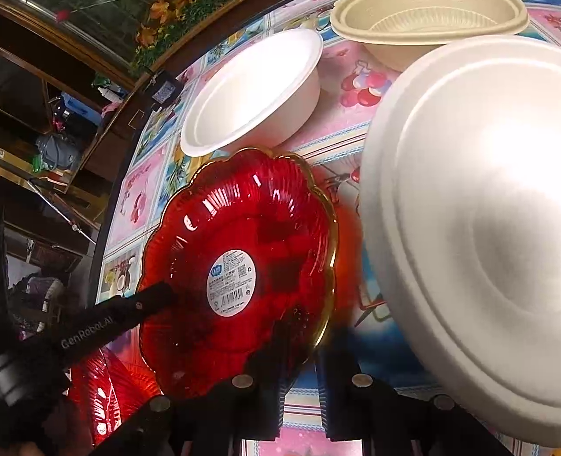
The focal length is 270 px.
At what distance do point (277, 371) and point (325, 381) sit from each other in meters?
0.016

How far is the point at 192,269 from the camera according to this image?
18.8 centimetres

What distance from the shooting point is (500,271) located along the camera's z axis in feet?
0.280

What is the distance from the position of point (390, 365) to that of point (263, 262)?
9.0 centimetres

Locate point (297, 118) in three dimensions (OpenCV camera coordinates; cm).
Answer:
(1.0, -7.1, 16.5)

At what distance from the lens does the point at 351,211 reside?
0.456ft

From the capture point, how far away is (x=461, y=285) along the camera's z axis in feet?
0.237

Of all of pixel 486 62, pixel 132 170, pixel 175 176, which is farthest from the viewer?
pixel 132 170

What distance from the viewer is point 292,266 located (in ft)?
0.476

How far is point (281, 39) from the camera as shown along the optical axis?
18.1 cm

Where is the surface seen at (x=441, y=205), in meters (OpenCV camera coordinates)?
(0.057, -0.009, 0.084)

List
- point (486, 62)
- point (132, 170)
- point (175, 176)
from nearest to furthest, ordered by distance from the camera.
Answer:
point (486, 62), point (175, 176), point (132, 170)

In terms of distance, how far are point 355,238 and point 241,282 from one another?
74mm

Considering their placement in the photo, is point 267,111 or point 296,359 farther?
point 267,111

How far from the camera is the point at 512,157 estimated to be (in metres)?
0.089

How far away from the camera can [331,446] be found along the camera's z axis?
0.313 ft

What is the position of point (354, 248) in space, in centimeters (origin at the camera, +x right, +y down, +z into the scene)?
(3.6, 1.0, 13.1)

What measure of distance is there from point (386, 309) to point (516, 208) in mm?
80

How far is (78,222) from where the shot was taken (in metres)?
1.697

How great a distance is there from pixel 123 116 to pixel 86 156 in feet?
1.224

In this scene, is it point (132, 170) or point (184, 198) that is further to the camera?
point (132, 170)

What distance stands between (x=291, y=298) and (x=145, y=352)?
0.110 meters

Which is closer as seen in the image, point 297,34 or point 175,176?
point 297,34
